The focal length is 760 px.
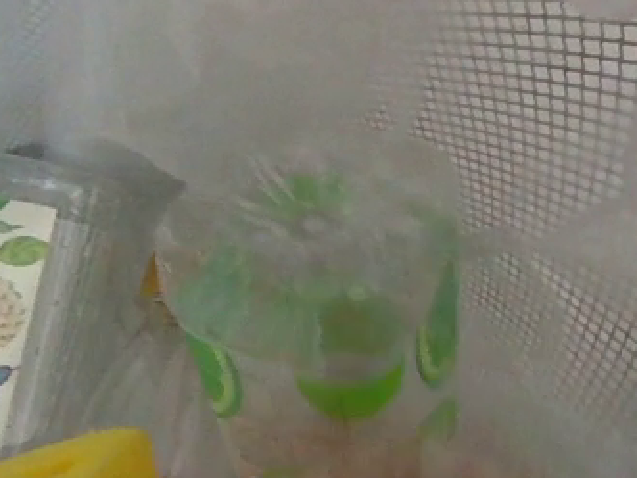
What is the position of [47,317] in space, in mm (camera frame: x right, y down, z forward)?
(-79, 23, 233)

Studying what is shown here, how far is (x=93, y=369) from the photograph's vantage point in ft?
0.798

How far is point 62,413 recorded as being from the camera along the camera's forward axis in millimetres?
236

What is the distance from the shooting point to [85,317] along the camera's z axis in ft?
0.791

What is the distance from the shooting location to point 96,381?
24.5cm

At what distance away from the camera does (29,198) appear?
0.239 metres

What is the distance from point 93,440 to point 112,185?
16.6 cm

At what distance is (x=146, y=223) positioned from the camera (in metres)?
0.259

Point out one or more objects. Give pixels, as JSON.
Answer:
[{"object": "green-labelled clear bottle", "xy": [311, 315]}]

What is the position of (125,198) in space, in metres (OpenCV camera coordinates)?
(-0.061, -0.013, 0.251)

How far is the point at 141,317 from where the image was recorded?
0.847 ft

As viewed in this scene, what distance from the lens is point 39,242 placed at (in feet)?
0.776
